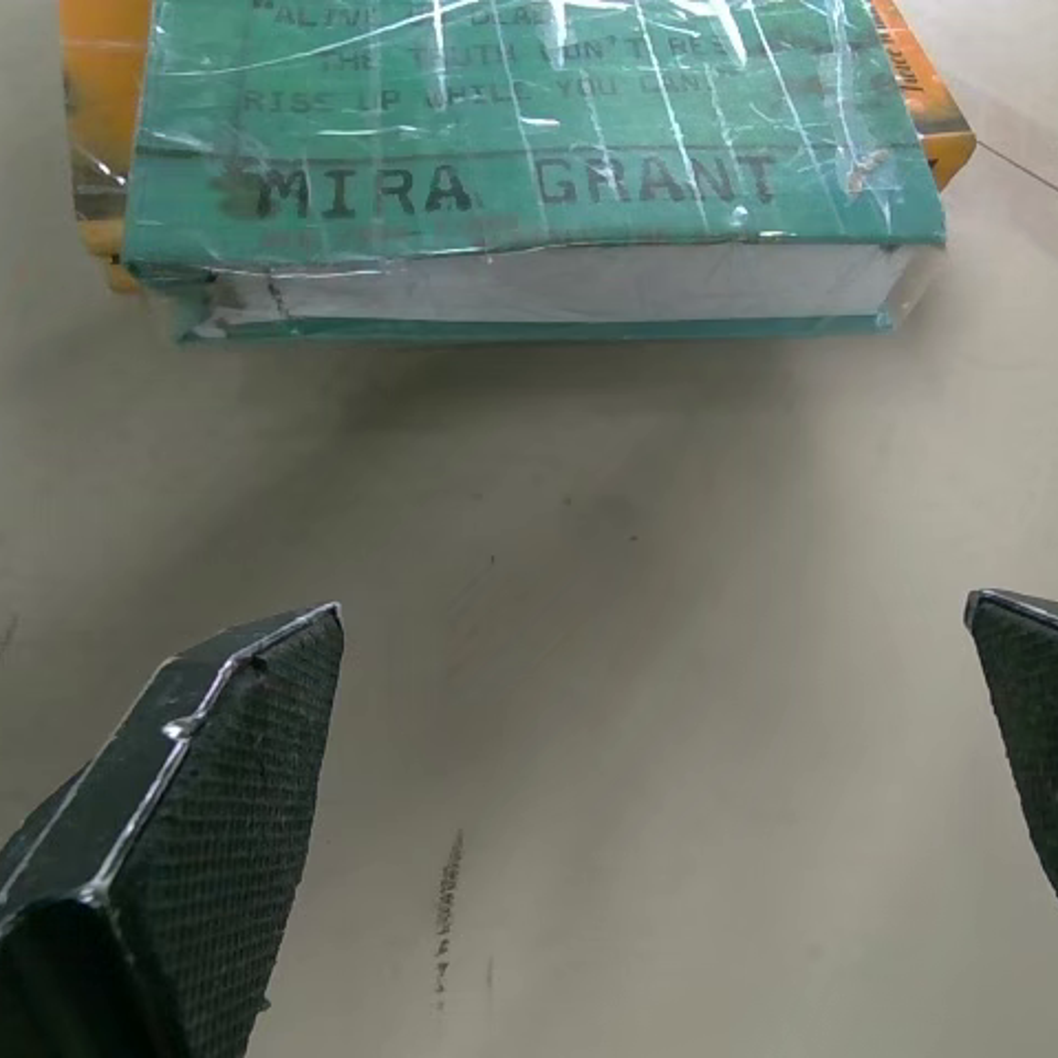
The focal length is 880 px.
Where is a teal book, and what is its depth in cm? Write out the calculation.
Pixel: (497, 170)
Opposite edges: (133, 169), (926, 169)
Size in pixels = 926 - 133 = 793 px
Actual size: about 14.4 cm
Depth = focal length * actual size / size in pixels = 880 * 14.4 / 793 = 16.0 cm
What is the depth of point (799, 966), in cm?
13.7
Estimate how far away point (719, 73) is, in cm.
17.0
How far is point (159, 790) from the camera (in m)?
0.06
